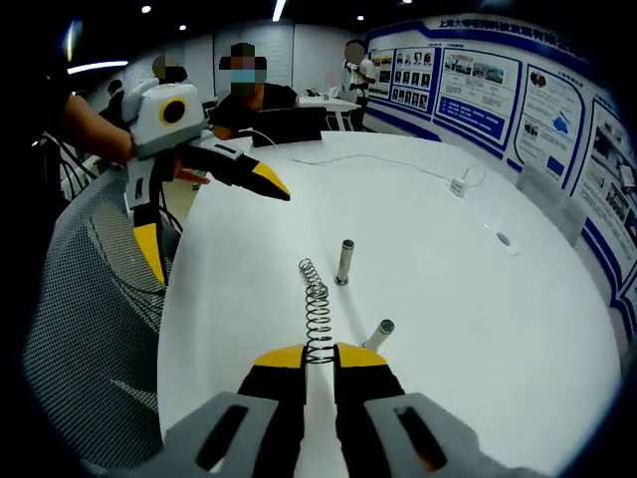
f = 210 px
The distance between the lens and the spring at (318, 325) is 198 mm.
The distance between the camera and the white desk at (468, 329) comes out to 191 mm.
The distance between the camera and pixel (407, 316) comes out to 208 mm.
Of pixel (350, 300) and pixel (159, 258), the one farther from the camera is pixel (350, 300).
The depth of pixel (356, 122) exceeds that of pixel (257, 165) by 2081 mm.
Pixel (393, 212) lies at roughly 347 mm from the camera.
